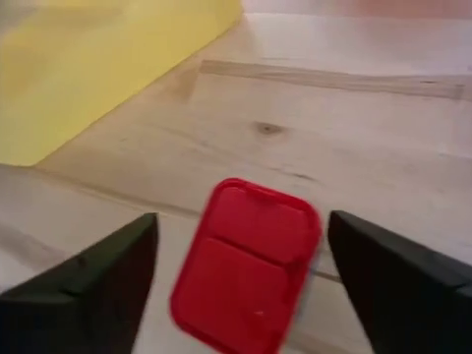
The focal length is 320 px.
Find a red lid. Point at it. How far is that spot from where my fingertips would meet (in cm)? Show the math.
Where the fingertips would meet: pixel (252, 229), depth ≈ 10.9 cm
Red lid: pixel (238, 286), depth ≈ 12.2 cm
Forward = object depth - fingertip depth = 12.2 - 10.9 = 1.3 cm
Right of the fingertips ≈ -0.4 cm
Down from the fingertips ≈ 2.4 cm
Distance = √(forward² + right² + down²) = √(1.3² + (-0.4)² + 2.4²) = 2.8 cm
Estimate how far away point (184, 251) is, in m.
0.219
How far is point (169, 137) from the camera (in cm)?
24.5
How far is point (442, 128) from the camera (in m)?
0.185
